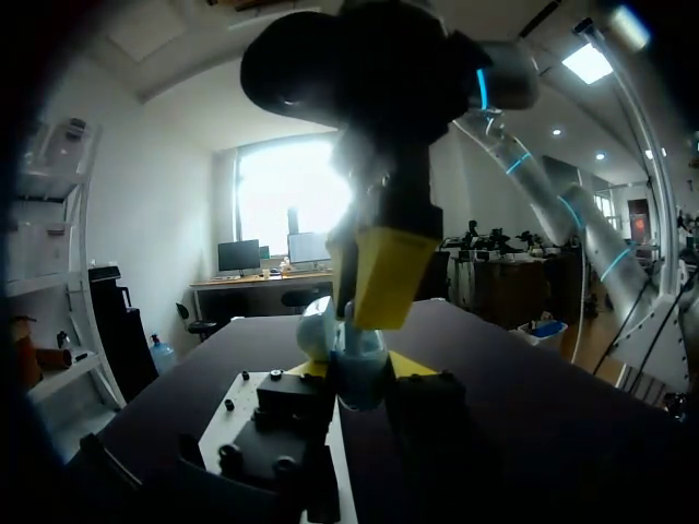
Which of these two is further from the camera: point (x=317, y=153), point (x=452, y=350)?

point (x=317, y=153)

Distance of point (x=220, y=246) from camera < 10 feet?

yes

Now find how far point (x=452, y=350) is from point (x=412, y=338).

0.3 feet

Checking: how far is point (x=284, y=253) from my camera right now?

9.0 feet

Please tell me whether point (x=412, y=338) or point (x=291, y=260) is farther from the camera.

point (x=291, y=260)

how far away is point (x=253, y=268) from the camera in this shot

8.2 feet

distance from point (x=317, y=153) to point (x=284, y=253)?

4.4 feet

